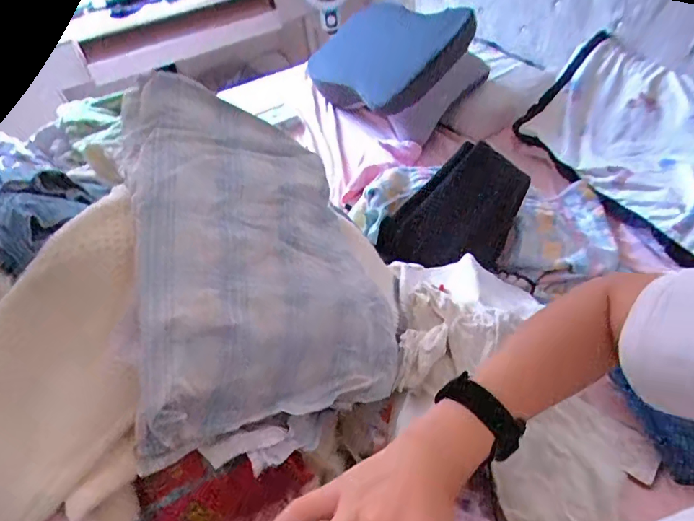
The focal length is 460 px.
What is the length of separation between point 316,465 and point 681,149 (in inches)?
44.70

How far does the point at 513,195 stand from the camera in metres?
1.006

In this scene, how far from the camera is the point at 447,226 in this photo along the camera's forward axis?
1.072 meters

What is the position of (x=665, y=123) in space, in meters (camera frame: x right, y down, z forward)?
(0.827, -0.357, 1.202)

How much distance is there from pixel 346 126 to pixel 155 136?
103.9 centimetres

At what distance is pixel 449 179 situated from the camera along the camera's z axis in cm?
97.0

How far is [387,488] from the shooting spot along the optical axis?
280 mm

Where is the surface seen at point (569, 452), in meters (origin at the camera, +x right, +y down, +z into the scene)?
(0.342, 0.296, 0.712)

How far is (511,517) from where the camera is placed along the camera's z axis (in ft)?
2.171

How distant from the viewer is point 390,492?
278mm

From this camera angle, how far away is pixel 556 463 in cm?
70.0

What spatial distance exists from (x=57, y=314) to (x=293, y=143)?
0.367 meters

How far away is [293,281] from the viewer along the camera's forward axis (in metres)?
0.541

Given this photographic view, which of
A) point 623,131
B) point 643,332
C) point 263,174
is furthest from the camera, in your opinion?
point 623,131

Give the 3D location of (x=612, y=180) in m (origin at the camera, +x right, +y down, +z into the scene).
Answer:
(0.663, -0.201, 1.158)

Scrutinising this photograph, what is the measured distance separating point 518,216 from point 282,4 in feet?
6.226

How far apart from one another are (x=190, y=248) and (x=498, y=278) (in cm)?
63.7

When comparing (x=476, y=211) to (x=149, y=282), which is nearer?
(x=149, y=282)

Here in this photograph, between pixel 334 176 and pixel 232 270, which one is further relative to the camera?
pixel 334 176

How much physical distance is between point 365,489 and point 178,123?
476 mm

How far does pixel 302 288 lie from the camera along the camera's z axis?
544 mm

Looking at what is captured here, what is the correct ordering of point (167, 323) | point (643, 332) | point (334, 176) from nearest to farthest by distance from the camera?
point (643, 332), point (167, 323), point (334, 176)
